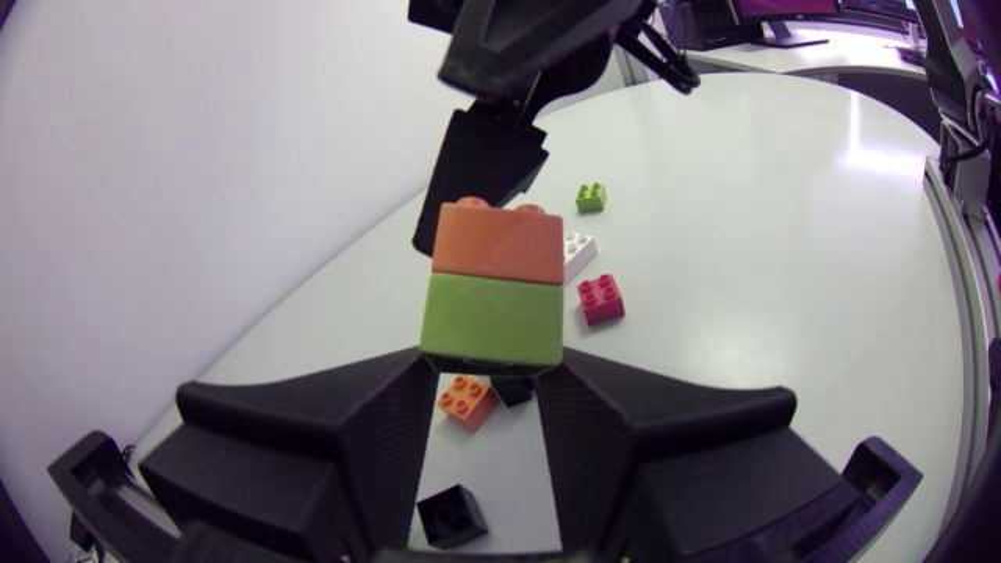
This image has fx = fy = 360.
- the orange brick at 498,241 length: 3.2 centimetres.
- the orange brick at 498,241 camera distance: 8.9 centimetres.
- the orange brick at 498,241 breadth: 1.8 centimetres.
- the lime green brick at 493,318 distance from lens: 8.3 centimetres.
